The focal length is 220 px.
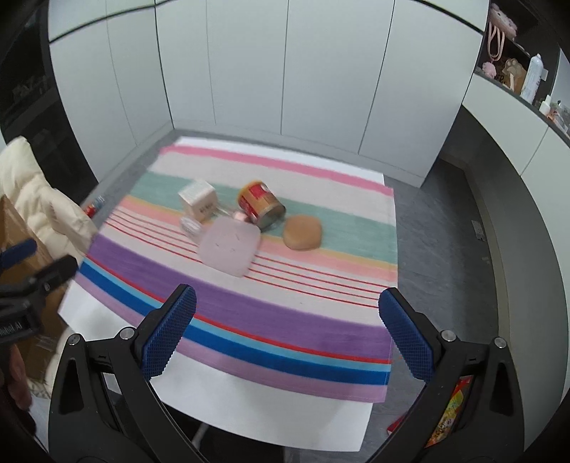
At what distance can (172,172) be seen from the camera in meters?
0.444

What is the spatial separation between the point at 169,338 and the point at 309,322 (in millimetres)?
231

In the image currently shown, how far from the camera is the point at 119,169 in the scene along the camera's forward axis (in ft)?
3.586

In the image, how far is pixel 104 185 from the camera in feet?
3.300

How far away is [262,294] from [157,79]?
1583 mm

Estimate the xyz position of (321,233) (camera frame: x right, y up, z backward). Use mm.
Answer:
(56, -14, -348)

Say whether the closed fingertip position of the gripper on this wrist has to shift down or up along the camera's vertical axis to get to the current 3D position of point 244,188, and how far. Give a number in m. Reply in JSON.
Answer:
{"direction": "up", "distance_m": 0.094}

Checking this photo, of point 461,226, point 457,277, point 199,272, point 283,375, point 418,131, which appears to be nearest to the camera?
point 283,375

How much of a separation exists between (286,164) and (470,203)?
1.469 meters

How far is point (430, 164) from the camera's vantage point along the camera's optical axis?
1.019m

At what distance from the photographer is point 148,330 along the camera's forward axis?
6.5cm

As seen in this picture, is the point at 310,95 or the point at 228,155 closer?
the point at 228,155

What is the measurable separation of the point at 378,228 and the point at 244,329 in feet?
0.937

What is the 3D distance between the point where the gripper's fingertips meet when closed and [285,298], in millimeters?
178

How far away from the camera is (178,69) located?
1.035 metres

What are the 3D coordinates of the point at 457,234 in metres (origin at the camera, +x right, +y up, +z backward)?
(0.977, -0.056, -0.972)

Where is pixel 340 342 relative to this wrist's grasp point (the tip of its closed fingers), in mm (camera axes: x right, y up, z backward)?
(72, -121, -129)

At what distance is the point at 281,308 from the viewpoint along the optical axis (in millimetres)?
285

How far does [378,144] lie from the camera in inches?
42.33

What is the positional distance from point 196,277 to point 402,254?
0.883 metres

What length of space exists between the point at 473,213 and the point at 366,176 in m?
1.254

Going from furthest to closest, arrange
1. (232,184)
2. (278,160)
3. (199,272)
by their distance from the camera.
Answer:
(278,160) > (232,184) > (199,272)

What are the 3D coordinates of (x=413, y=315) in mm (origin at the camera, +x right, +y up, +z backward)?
(55, -39, -77)

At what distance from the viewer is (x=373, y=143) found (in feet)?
3.546

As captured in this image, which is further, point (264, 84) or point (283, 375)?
point (264, 84)

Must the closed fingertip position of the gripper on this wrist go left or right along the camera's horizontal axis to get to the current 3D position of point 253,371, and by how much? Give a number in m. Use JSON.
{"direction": "left", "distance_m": 0.042}

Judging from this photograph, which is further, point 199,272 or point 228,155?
point 228,155
